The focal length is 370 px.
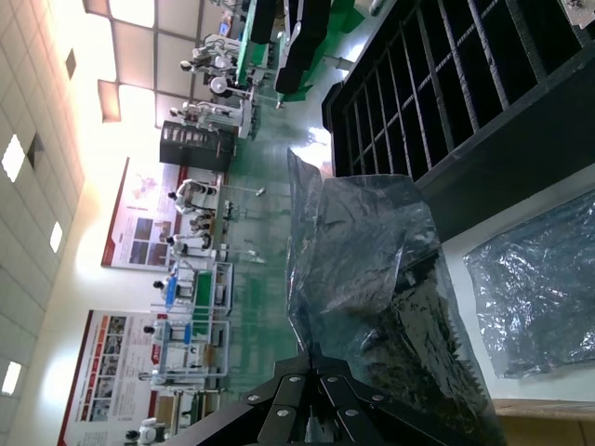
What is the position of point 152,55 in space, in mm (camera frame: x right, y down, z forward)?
(-2765, -3210, 6999)

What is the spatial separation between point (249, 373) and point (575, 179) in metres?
4.772

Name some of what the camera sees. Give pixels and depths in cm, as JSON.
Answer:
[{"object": "black container", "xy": [446, 92], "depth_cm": 48.5}]

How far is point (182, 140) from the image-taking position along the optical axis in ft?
23.500

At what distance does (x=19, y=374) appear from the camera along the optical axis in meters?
5.739

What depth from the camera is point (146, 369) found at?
251.45 inches

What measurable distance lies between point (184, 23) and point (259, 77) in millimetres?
2523

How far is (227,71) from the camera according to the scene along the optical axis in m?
5.850

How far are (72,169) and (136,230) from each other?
1611 mm

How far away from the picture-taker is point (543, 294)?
39.7 centimetres

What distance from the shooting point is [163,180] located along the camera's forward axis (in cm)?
747.4

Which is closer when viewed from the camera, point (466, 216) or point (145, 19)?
point (466, 216)

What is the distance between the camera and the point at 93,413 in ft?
19.953

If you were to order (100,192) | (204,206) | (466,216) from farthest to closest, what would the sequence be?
1. (100,192)
2. (204,206)
3. (466,216)

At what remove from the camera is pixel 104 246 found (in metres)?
6.872

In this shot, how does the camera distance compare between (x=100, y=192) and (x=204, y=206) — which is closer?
(x=204, y=206)

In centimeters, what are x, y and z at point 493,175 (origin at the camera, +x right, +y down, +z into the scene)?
(22.9, -5.3, 41.9)

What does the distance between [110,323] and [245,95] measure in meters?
4.678
